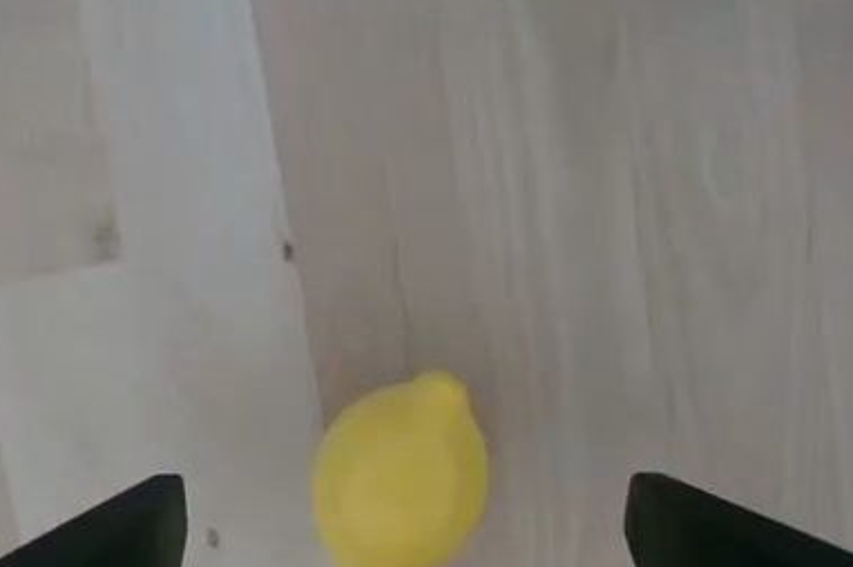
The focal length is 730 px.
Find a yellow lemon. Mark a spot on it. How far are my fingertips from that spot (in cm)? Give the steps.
Where the fingertips would meet: pixel (414, 513), depth ≈ 11.0 cm
Yellow lemon: pixel (398, 465), depth ≈ 16.5 cm
Forward = object depth − fingertip depth = 16.5 − 11.0 = 5.5 cm
Right of the fingertips ≈ 0.2 cm
Down from the fingertips ≈ -0.1 cm
Distance = √(forward² + right² + down²) = √(5.5² + 0.2² + (-0.1)²) = 5.5 cm
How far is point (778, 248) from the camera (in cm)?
19.2
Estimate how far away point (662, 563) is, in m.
0.10
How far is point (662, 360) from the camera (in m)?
0.20
